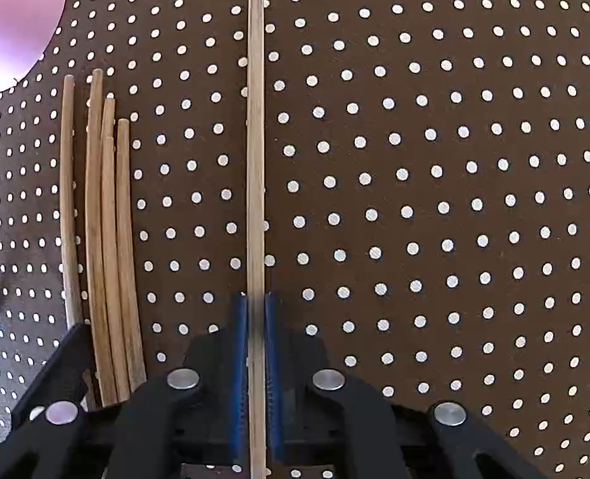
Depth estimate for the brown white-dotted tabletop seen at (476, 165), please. ~4.2 in
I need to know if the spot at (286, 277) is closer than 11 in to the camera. Yep
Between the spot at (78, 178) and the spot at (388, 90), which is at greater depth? The spot at (78, 178)
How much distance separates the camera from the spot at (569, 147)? ~3.9 in
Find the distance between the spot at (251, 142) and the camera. ~4.6 in
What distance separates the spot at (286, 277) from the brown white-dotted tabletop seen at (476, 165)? ~2.7 in
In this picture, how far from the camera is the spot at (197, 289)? ~5.0 in
